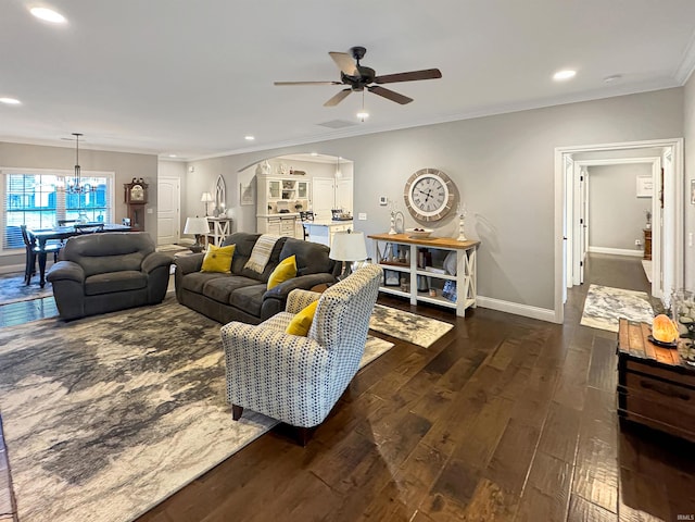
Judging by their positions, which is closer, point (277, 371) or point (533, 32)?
point (277, 371)

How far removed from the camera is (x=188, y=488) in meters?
1.86

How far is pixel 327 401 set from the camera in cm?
226

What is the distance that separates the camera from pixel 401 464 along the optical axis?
2.05 metres

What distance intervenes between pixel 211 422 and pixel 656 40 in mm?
4307

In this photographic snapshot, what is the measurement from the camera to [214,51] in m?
2.97

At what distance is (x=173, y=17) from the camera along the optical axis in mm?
2426

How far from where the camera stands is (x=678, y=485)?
74.1 inches

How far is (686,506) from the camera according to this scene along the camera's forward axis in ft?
5.73

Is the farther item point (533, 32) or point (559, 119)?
point (559, 119)

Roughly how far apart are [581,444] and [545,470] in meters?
0.41

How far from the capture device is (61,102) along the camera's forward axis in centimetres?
452

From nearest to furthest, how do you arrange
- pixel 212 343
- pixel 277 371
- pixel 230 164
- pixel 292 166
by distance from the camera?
pixel 277 371
pixel 212 343
pixel 230 164
pixel 292 166

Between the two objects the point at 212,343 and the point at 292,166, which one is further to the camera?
the point at 292,166

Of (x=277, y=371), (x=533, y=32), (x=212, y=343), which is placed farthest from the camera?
(x=212, y=343)

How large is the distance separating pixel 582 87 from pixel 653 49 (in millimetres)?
938

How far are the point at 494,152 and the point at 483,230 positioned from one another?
1.03 metres

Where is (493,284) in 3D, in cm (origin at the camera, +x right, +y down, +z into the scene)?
(202, 32, 499)

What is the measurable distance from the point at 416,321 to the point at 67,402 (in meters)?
3.46

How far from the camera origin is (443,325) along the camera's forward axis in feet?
14.3

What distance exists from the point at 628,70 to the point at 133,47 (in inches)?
172

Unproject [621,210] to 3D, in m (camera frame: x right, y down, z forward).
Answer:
(7.19, -1.32, 9.46)

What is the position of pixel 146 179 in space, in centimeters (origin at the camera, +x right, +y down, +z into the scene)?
(-498, -200, 892)
